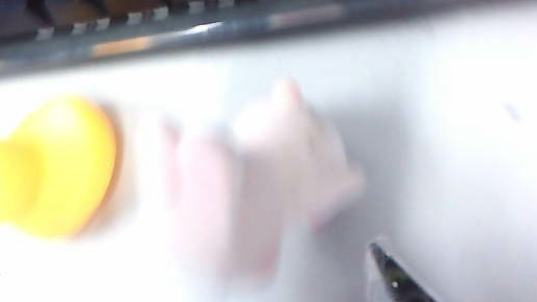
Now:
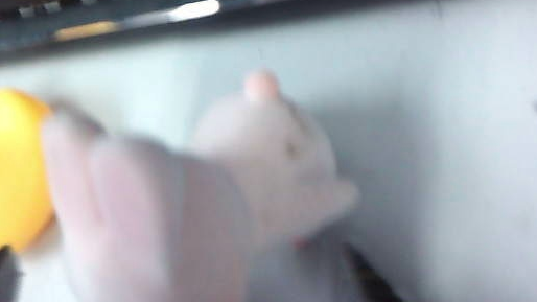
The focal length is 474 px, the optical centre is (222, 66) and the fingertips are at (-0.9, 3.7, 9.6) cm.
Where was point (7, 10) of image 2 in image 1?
[63, 26]
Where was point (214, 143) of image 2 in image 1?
[251, 137]
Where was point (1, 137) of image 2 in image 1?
[62, 136]
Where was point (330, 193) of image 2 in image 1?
[344, 180]
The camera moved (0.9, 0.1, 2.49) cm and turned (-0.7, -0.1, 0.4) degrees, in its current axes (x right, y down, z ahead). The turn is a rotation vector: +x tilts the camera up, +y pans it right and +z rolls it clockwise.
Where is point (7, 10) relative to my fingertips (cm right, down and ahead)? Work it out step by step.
Match in image 1: (63, 26)
Lens distortion: small
With the camera's turn undone = (63, 26) rotated by (0.7, 0.1, -0.4) degrees = (63, 21)
Shift in x = 63 - 7 = 56 px
Pixels from centre = 63 - 222 = -159 px
Depth = (focal length * move right - pixels from centre * move ahead) / shift = (474 * 0.9 - (-159) * 2.49) / 56 = (426.6 - (-395.91)) / 56 = 822.51 / 56 = 14.7 cm
Right of the camera = (x - centre x) * depth / focal length = (7 - 222) * 14.7 / 474 = -6.7 cm
Down from the camera = (y - centre y) * depth / focal length = (10 - 66) * 14.7 / 474 = -1.7 cm
Offset = (right, down, depth) - fingertips = (-6.7, -1.7, 14.7) - (-0.9, 3.7, 9.6) = (-5.8, -5.4, 5.1) cm
Between the fingers? no
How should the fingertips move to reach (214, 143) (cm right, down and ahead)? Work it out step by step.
Match in image 1: (251, 137)
Lens distortion: small
With the camera's turn undone = (251, 137) rotated by (0.7, 0.1, -0.4) degrees = (252, 131)
Shift in x = 252 - 214 = 38 px
Pixels from centre = 252 - 222 = 30 px
Depth = (focal length * move right - pixels from centre * move ahead) / shift = (474 * 0.9 - 30 * 2.49) / 38 = (426.6 - 74.7) / 38 = 351.9 / 38 = 9.3 cm
Right of the camera = (x - centre x) * depth / focal length = (214 - 222) * 9.3 / 474 = -0.2 cm
Down from the camera = (y - centre y) * depth / focal length = (143 - 66) * 9.3 / 474 = 1.5 cm
Offset = (right, down, depth) - fingertips = (-0.2, 1.5, 9.3) - (-0.9, 3.7, 9.6) = (0.7, -2.2, -0.3) cm
Between the fingers? no
